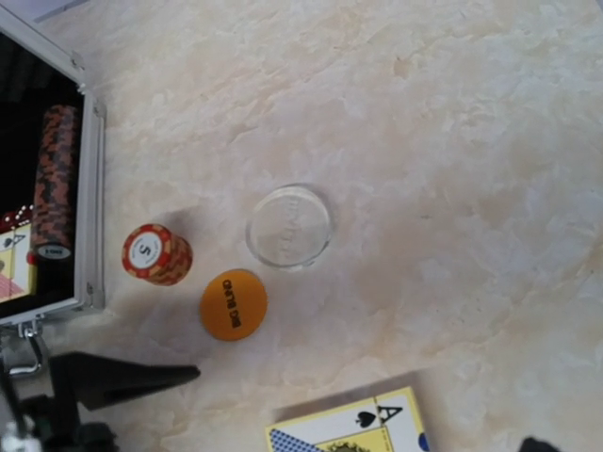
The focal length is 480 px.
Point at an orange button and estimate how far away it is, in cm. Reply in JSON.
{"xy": [233, 306], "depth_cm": 32.6}
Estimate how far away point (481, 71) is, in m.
0.347
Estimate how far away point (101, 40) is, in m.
0.492
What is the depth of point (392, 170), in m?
0.336
